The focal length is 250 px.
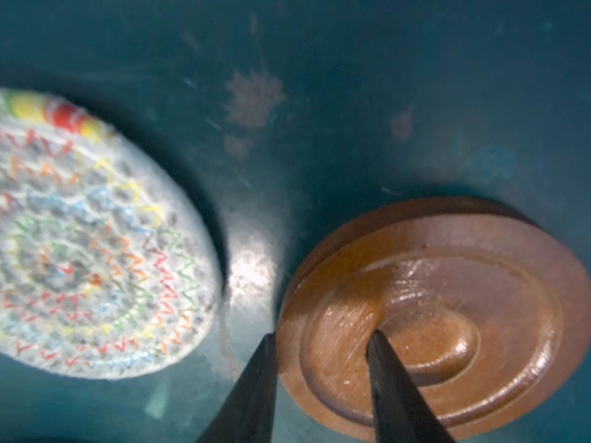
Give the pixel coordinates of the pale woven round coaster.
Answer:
(77, 237)

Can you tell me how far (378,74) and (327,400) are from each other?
0.11 meters

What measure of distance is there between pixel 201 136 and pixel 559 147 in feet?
0.33

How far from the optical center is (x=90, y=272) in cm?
9.1

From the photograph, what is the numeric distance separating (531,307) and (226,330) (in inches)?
4.33

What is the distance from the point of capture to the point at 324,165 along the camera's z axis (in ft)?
0.23

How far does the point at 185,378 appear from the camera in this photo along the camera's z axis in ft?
0.41

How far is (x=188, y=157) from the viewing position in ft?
0.25

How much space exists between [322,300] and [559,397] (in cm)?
12.6

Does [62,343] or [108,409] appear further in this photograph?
[108,409]

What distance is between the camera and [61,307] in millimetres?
100

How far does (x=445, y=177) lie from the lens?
0.07 meters

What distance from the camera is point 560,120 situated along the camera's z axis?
59 mm

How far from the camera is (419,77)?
59 millimetres

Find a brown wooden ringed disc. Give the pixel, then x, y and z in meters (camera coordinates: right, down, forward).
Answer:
(461, 299), at (0.055, 0.024, 0.079)

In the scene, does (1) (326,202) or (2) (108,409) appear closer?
(1) (326,202)

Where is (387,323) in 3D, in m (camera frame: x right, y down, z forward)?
(0.034, 0.034, 0.089)

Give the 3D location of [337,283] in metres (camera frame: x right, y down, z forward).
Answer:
(0.014, 0.018, 0.078)

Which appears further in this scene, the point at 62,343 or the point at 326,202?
the point at 62,343
